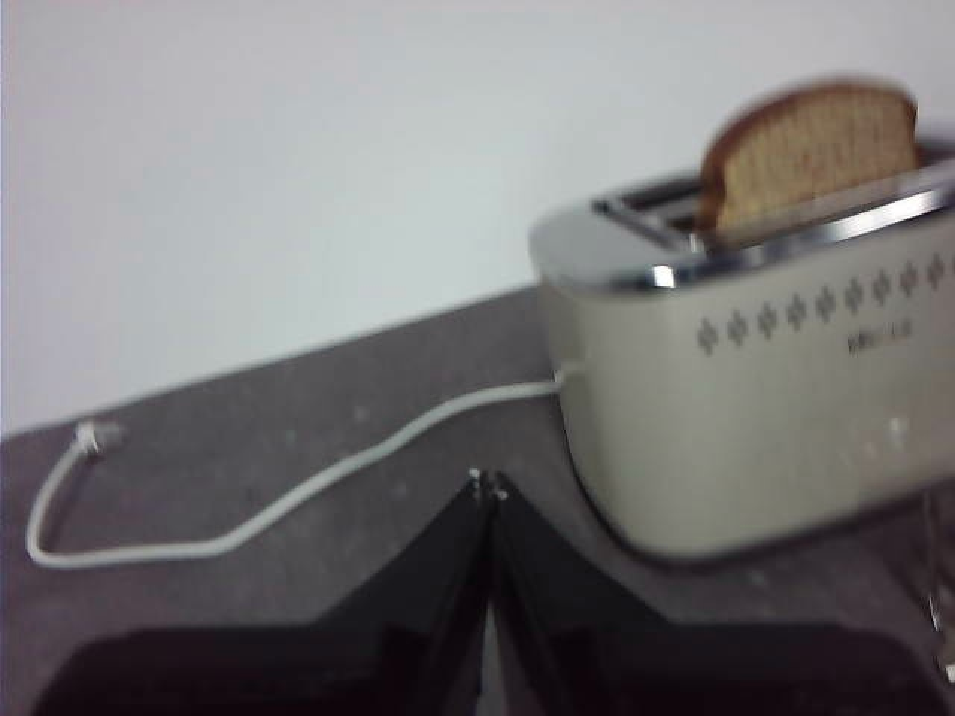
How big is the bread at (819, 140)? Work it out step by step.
Real size ≈ 10.2 cm
Opposite edges: (702, 178), (915, 110)
Size in pixels = √((915 - 702)² + (178 - 110)²) = 224 px
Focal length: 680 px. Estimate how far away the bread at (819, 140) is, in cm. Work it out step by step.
Distance from the camera = focal length · real size / size in pixels = 680 · 10.2 / 224 = 31.0 cm
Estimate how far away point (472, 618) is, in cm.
10.7
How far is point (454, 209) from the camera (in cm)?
79.1
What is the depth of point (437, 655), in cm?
7.9
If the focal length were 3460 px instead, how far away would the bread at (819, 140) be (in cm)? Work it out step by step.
Distance from the camera = focal length · real size / size in pixels = 3460 · 10.2 / 224 = 157.6 cm
